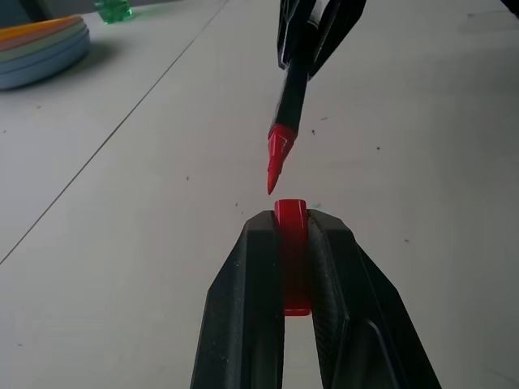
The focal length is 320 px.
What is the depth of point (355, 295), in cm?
6.3
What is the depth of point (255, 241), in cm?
7.4
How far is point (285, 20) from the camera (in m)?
0.144
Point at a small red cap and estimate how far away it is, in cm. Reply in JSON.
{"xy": [291, 217], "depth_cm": 9.3}
